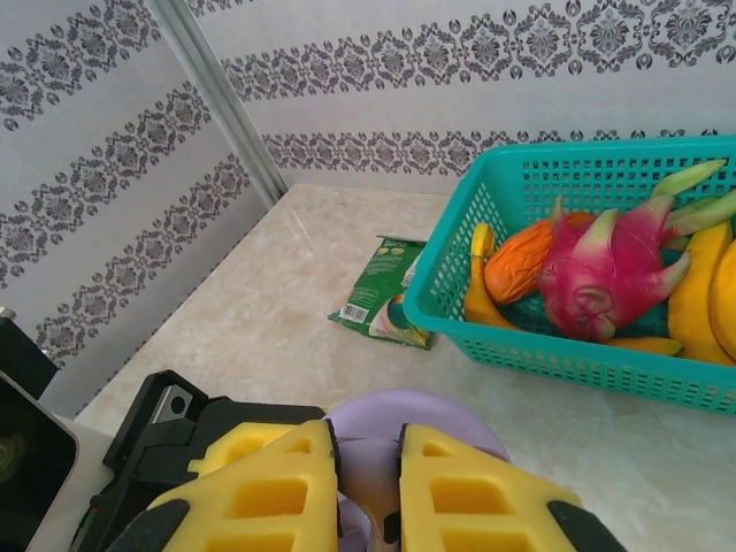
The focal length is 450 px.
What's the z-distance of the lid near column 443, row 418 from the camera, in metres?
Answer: 0.102 metres.
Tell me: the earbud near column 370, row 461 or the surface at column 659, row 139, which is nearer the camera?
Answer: The earbud near column 370, row 461.
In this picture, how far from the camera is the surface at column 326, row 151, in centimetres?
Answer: 73.8 centimetres.
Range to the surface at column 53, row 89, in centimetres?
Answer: 57.1 centimetres.
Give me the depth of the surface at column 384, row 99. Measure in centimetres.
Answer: 60.1 centimetres.
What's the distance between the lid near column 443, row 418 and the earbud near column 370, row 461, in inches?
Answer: 0.8 inches.
